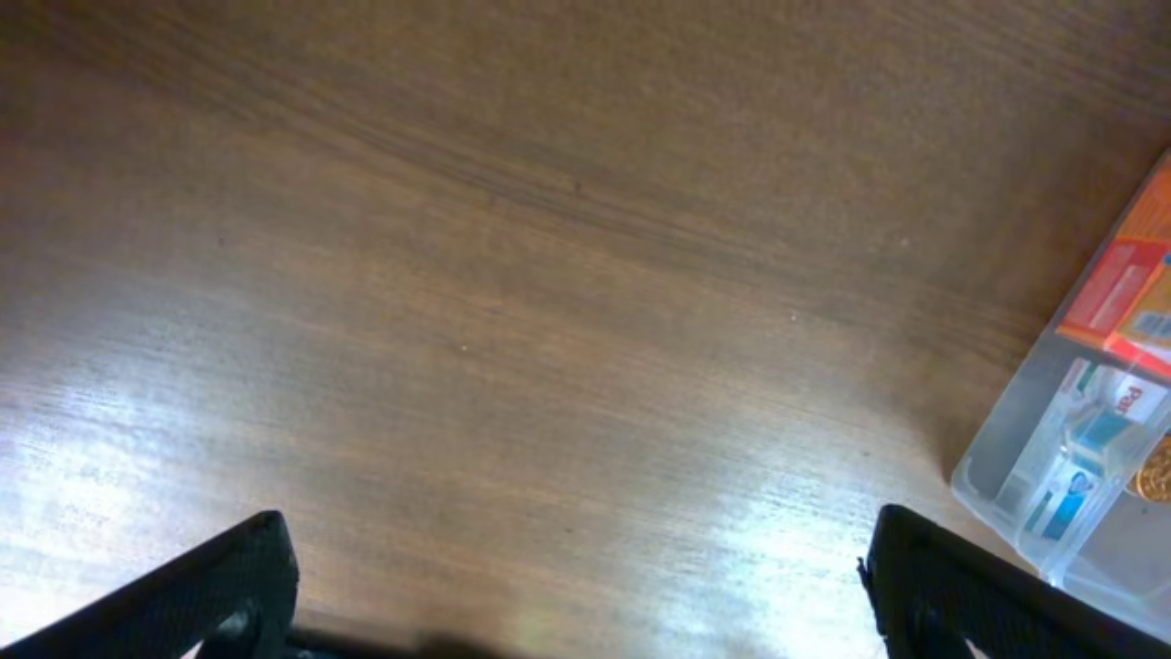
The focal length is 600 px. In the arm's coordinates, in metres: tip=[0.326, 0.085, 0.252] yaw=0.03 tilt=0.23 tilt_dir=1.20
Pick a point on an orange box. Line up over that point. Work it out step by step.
Orange box: at (1117, 319)
Where the gripper would land: (546, 277)
Gap right in the picture ≈ 0.339 m
Gap up in the picture ≈ -0.021 m
Picture right, in the arm's axes = (cos(yaw), sin(yaw)) = (cos(0.03), sin(0.03)) = (1.000, 0.030)
Picture up, in the arm's axes = (-sin(yaw), cos(yaw)) = (-0.030, 1.000)
Move = gap right × picture right + gap up × picture up = 0.339 × (1.000, 0.030) + (-0.021) × (-0.030, 1.000) = (0.340, -0.011) m
New position = tip + move = (0.326, 0.085) + (0.340, -0.011) = (0.666, 0.074) m
Distance to move = √(0.340² + (-0.011)²) = 0.340 m
Already lined up (within 0.02 m)? 0.340 ≥ 0.02, so no
